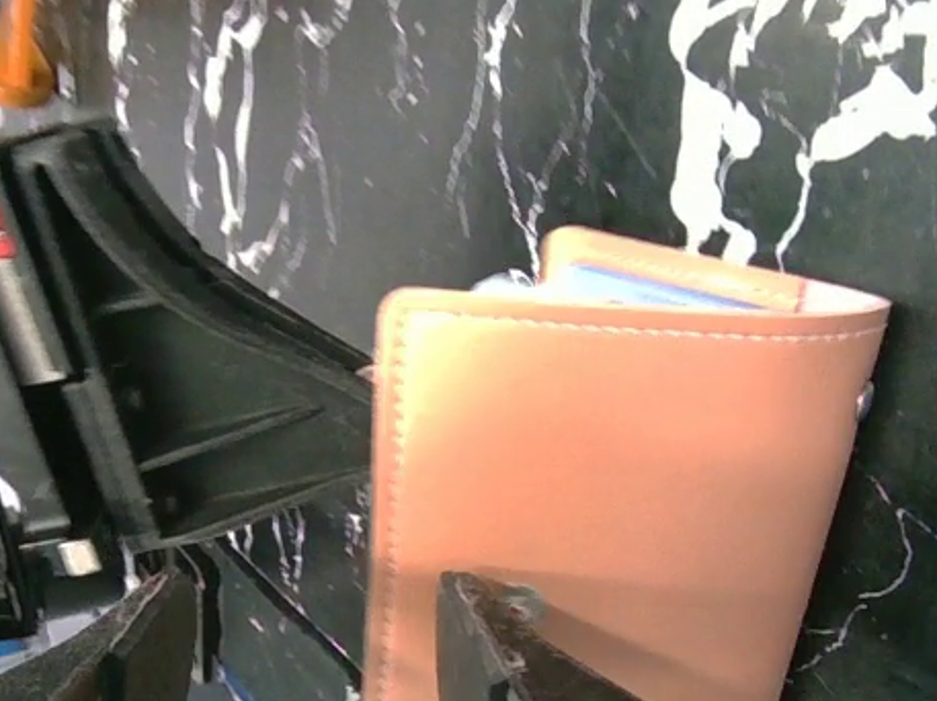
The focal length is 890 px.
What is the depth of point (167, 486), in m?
0.216
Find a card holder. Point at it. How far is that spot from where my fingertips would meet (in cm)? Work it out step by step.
Where the fingertips would meet: at (309, 590), depth ≈ 14.9 cm
Card holder: at (618, 435), depth ≈ 14.0 cm
Forward = object depth - fingertip depth = 14.0 - 14.9 = -0.9 cm
Right of the fingertips ≈ 4.9 cm
Down from the fingertips ≈ -2.5 cm
Distance = √(forward² + right² + down²) = √((-0.9)² + 4.9² + (-2.5)²) = 5.6 cm
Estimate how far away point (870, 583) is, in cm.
15.4
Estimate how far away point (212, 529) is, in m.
0.225
